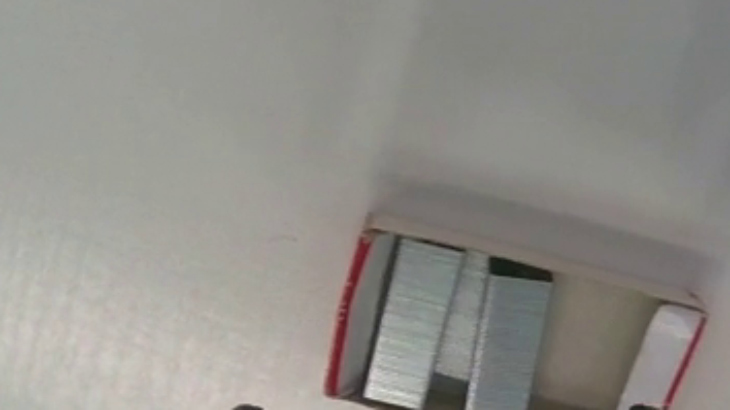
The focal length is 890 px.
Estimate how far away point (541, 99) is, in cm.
16.2
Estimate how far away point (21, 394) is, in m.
0.19
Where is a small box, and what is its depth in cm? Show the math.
Position in the image: (625, 318)
Endpoints: (346, 283), (688, 364)
Size in the image = sqrt((688 - 346)^2 + (364 - 283)^2) = 351 px
Real size: about 6.8 cm
Depth = focal length * real size / size in the image = 890 * 6.8 / 351 = 17.2 cm
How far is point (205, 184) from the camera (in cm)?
17.1
